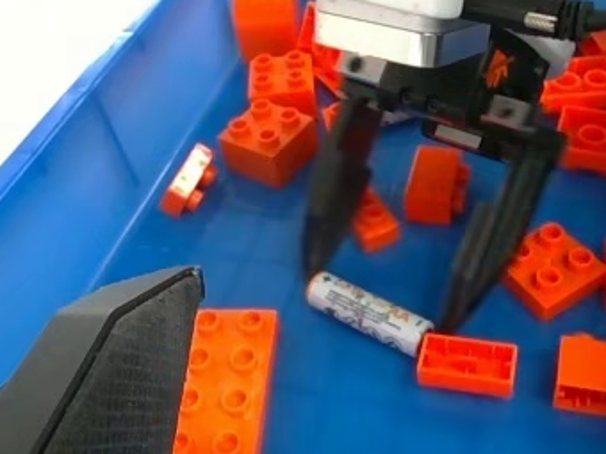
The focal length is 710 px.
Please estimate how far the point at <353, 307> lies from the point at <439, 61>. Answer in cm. I get 9.2 cm.
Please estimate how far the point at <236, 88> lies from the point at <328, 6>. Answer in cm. I get 16.0 cm.
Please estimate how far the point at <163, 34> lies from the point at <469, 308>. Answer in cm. I get 18.0 cm.
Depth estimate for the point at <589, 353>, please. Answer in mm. Looks like 211 mm.
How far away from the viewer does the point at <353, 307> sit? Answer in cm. 24.4 cm or so.
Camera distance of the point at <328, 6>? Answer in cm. I'd say 20.3 cm.
